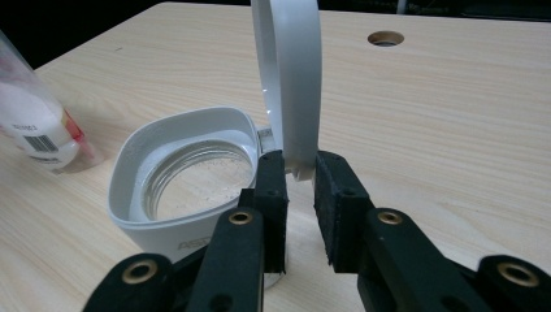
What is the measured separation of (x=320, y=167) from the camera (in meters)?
0.097

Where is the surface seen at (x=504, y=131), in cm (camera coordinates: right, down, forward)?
(21.0, -2.2, 25.6)

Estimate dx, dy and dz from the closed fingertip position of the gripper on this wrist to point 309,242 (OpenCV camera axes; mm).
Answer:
(17, 58, 98)

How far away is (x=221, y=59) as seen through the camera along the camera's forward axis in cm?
42.8

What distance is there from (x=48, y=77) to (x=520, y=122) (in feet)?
2.147

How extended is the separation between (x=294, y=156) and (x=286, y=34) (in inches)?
1.62

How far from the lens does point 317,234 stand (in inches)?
8.42

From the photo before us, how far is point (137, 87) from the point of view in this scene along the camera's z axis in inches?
16.03

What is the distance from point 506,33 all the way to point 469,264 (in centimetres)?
34.4

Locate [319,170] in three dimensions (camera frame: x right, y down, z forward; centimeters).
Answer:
(1.5, 0.5, 9.9)

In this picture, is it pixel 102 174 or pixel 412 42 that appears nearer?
pixel 102 174

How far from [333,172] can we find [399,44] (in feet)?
1.208

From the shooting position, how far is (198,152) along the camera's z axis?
17.7 cm

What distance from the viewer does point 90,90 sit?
422 mm

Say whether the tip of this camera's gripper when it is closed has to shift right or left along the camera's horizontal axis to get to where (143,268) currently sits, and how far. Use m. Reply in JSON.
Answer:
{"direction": "left", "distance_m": 0.036}

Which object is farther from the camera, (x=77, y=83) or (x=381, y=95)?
(x=77, y=83)

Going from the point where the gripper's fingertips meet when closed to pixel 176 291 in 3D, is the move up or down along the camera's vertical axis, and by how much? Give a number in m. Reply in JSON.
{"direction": "down", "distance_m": 0.024}

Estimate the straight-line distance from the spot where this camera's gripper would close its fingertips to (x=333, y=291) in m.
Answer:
0.114

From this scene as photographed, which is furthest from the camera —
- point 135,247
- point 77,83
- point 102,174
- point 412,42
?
point 77,83

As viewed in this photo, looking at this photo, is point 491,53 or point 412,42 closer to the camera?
point 491,53

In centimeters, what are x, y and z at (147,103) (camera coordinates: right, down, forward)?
(-17.0, -7.0, 37.4)

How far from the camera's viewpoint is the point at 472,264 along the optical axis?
0.603 feet

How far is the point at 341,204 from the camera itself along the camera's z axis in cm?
7.5

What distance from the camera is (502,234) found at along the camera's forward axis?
0.638 ft

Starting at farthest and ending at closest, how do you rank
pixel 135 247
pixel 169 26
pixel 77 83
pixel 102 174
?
pixel 169 26 → pixel 77 83 → pixel 102 174 → pixel 135 247

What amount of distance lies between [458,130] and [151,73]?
16.15 inches

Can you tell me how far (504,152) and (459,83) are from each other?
0.346 feet
